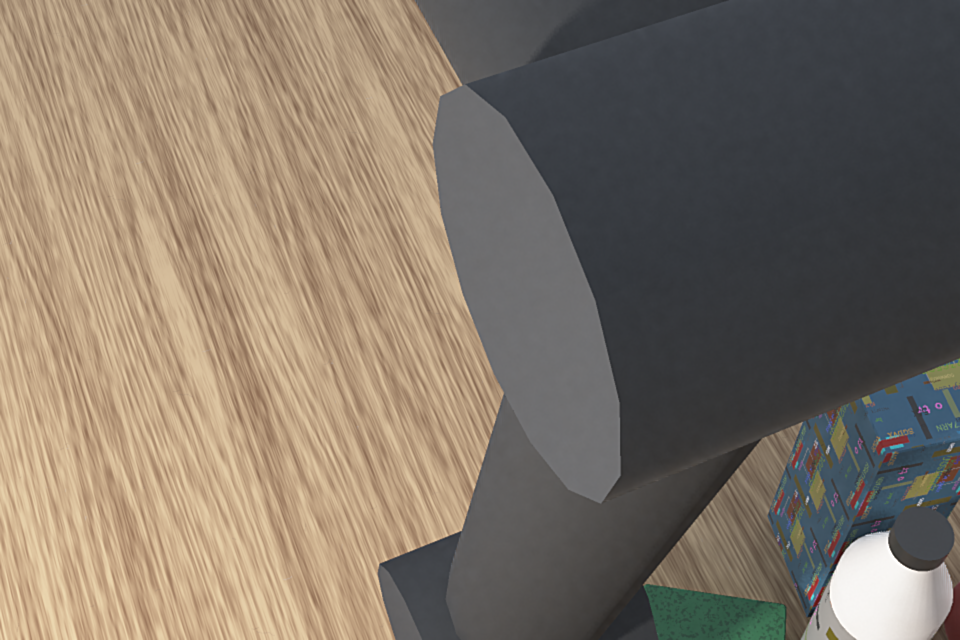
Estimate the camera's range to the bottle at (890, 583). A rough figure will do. 75 cm
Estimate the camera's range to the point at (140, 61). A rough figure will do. 118 cm
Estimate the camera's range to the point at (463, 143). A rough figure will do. 32 cm
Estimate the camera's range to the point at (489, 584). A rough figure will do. 55 cm
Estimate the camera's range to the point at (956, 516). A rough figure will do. 96 cm
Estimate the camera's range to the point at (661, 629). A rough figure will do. 88 cm
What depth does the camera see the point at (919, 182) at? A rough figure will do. 29 cm
